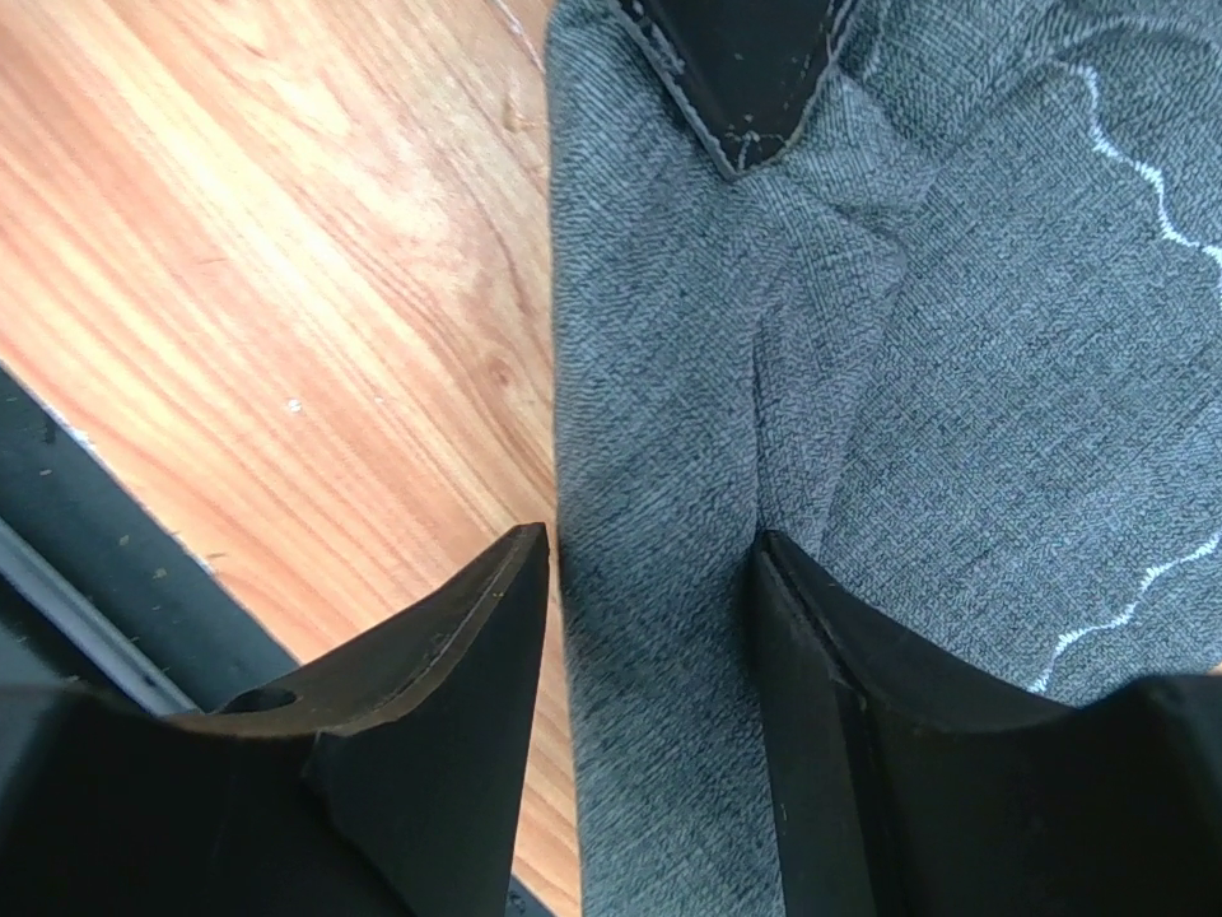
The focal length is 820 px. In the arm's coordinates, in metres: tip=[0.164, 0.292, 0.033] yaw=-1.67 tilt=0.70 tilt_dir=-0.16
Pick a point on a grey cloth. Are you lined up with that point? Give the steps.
Grey cloth: pixel (1040, 348)
Going straight down, the gripper lands at: (644, 550)
Error right in the picture ~ 0.079 m
Error up in the picture ~ 0.035 m
Picture right, in the arm's axes = (cos(yaw), sin(yaw)) = (cos(-1.67), sin(-1.67)) = (-0.099, -0.995)
Picture up, in the arm's axes = (-sin(yaw), cos(yaw)) = (0.995, -0.099)
Move = error right * picture right + error up * picture up = 0.079 * (-0.099, -0.995) + 0.035 * (0.995, -0.099) = (0.027, -0.082) m
Goal = tip + move = (0.164, 0.292) + (0.027, -0.082) = (0.191, 0.210) m
Length of the move = sqrt(0.027**2 + (-0.082)**2) = 0.086 m
Lined up (within 0.02 m)? 0.086 >= 0.02, so no
